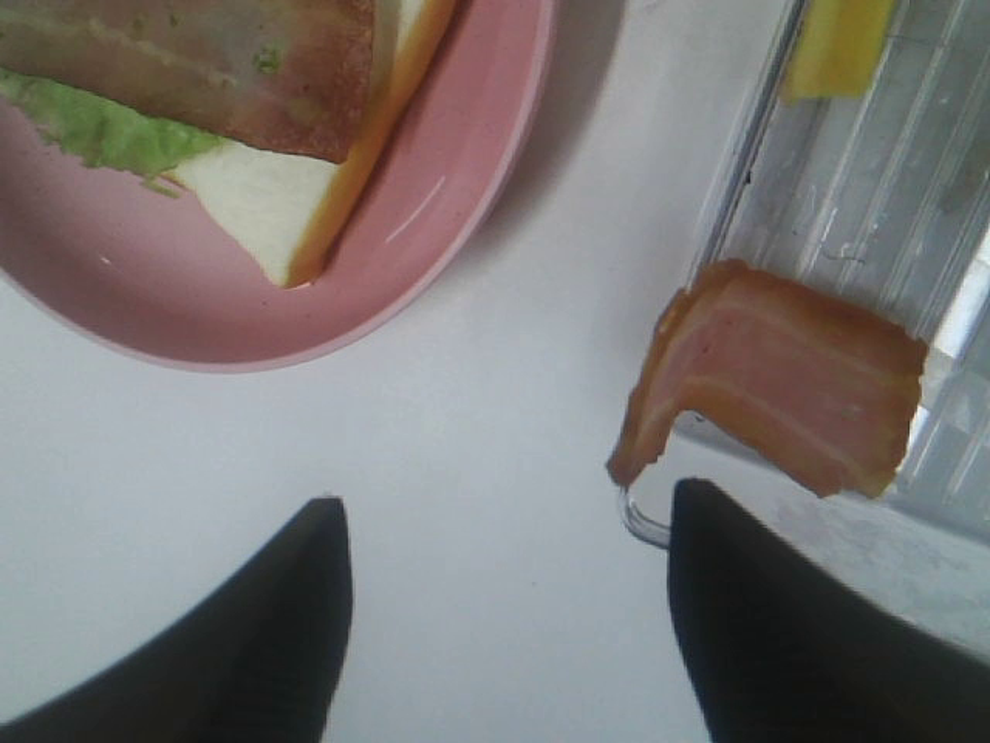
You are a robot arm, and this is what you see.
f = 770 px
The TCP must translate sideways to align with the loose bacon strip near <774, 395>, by 7 cm right.
